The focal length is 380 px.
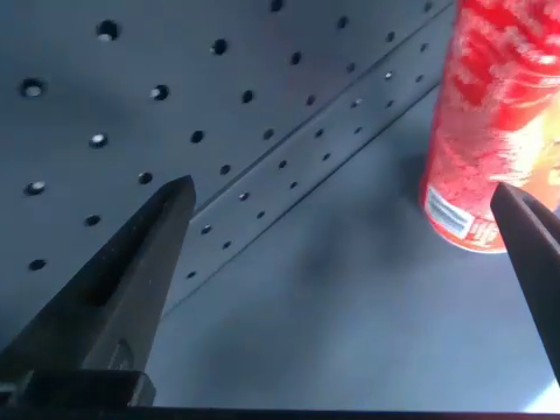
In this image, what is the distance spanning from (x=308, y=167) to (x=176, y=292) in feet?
0.338

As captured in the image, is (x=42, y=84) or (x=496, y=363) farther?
(x=496, y=363)

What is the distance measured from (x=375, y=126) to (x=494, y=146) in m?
0.102

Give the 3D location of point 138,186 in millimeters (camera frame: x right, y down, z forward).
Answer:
(-57, -10, 161)

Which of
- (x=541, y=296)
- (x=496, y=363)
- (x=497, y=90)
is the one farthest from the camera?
(x=496, y=363)

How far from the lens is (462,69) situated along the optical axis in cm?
12.7

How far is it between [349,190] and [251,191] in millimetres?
62

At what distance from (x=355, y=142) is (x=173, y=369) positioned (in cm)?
16.5

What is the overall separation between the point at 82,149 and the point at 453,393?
0.608ft

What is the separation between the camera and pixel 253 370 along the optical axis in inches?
7.99

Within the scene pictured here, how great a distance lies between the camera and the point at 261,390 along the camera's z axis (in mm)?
197

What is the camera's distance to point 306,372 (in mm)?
195

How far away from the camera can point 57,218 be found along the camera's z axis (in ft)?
0.491

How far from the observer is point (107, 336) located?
0.076m

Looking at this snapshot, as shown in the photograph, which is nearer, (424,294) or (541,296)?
(541,296)

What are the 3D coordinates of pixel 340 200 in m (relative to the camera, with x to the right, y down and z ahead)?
(0.036, -0.006, 0.230)

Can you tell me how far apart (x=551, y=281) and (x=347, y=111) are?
14.2cm

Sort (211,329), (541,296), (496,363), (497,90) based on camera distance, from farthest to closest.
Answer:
(211,329), (496,363), (497,90), (541,296)

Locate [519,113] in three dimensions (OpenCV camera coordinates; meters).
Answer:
(0.080, -0.032, 0.122)

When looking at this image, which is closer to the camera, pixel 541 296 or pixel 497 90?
pixel 541 296

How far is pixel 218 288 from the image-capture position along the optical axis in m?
0.227

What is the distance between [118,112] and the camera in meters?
0.134

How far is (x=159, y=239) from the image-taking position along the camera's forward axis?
102 millimetres
